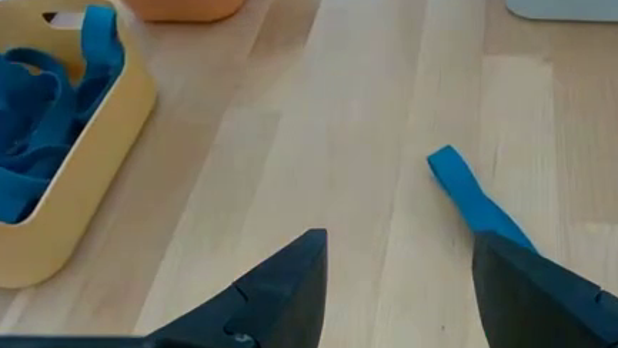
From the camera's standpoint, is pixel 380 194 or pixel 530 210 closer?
pixel 530 210

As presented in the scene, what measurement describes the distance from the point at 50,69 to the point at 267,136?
0.205 meters

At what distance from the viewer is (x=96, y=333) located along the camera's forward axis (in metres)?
0.283

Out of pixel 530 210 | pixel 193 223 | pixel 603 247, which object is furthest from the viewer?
pixel 193 223

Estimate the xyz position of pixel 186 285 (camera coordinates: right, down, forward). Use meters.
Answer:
(-0.073, 0.067, 0.285)

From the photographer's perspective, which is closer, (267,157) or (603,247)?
(603,247)

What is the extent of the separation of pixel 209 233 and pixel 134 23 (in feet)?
0.847

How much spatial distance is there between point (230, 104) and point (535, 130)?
22.0cm

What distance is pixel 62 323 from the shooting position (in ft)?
0.961

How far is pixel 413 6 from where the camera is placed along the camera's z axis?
14.75 inches

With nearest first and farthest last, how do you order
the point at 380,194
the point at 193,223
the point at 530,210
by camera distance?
the point at 530,210 < the point at 380,194 < the point at 193,223

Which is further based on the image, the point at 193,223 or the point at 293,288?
the point at 193,223

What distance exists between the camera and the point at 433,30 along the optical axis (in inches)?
13.91

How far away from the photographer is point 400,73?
13.26 inches

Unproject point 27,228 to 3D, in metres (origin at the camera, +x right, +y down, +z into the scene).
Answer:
(-0.157, 0.031, 0.274)

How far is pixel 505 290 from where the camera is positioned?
0.083 meters

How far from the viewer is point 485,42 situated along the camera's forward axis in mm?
333

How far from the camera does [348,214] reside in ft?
0.929

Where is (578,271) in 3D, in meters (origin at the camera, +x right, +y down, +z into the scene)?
(0.141, 0.051, 0.229)

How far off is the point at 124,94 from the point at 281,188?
0.133 m

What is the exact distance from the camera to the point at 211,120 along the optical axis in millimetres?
358

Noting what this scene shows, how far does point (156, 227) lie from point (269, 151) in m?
0.089

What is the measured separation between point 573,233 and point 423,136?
0.108 meters
